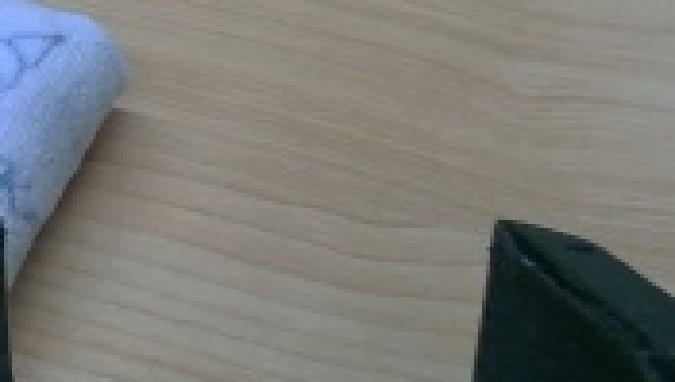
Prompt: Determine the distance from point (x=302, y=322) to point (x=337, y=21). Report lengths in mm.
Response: About 97mm

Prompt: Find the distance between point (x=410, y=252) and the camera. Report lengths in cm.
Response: About 18.9cm

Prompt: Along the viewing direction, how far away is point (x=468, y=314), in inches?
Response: About 7.1in

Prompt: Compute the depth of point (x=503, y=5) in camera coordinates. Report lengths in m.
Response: About 0.247m

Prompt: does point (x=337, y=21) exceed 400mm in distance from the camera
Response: Nope

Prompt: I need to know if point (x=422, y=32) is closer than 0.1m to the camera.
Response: Nope

